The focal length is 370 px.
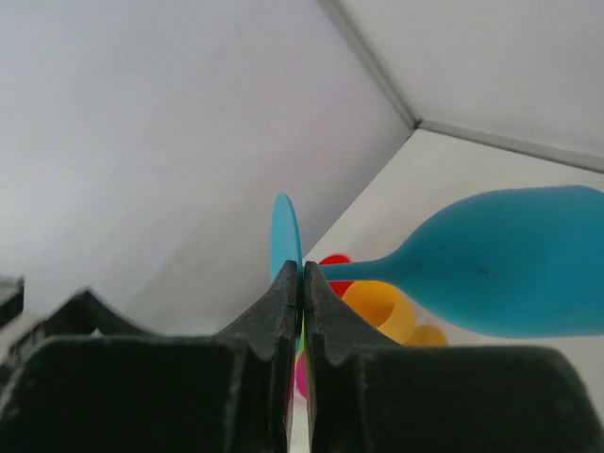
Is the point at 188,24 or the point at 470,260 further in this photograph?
the point at 188,24

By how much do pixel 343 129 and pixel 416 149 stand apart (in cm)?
17.6

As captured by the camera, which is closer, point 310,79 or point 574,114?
point 574,114

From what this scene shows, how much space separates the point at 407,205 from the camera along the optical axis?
2.508ft

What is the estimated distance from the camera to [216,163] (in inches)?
31.00

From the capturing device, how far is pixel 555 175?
586 mm

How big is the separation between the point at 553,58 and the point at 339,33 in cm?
45.3

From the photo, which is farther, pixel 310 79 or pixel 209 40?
pixel 310 79

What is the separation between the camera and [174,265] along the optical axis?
0.833 m

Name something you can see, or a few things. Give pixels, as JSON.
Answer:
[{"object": "blue bowl", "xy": [514, 264]}]

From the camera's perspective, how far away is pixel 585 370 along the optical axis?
1.397 ft

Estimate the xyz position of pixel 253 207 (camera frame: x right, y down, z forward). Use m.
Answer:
(-0.120, -0.045, 0.861)

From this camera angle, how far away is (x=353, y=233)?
82.3 centimetres

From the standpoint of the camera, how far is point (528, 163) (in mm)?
629

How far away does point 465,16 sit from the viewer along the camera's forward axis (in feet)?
1.671

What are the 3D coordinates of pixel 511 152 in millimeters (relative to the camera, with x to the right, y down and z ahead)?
(376, -135, 667)

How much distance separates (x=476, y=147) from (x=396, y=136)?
0.259 m

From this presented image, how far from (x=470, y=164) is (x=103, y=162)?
70.5 centimetres
